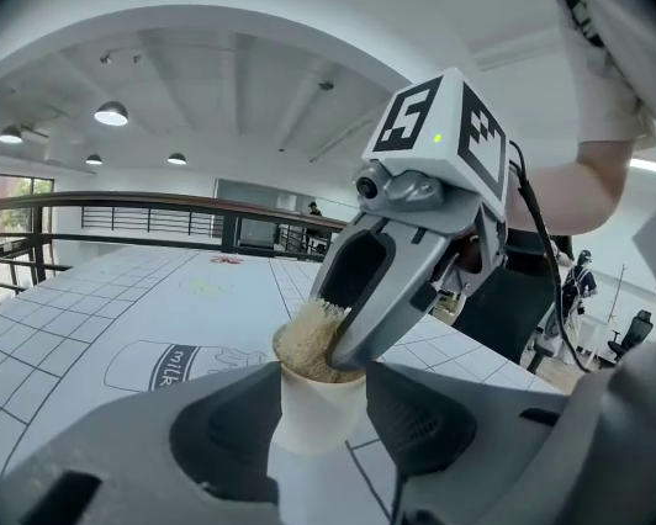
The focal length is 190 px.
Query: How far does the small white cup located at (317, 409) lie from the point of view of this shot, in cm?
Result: 8.4
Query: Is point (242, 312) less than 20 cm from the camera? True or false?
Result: False.
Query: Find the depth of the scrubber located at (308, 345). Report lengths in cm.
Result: 11.8
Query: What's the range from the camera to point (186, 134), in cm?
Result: 414.3
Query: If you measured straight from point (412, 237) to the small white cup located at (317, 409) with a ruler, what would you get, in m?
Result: 0.121
